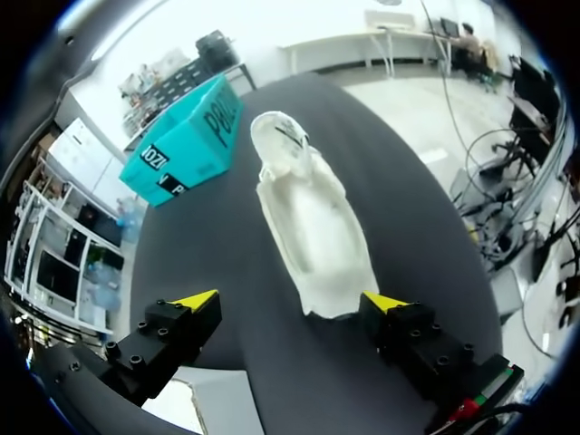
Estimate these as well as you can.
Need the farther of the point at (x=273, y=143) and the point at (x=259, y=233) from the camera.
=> the point at (x=259, y=233)
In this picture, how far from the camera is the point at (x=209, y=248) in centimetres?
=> 31.8 centimeters
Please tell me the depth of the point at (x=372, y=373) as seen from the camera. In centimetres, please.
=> 15.4 centimeters
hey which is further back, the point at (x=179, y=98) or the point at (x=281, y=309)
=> the point at (x=179, y=98)
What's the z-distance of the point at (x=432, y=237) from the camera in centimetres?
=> 20.6 centimeters
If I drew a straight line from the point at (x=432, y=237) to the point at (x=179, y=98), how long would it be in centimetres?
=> 303.6 centimeters
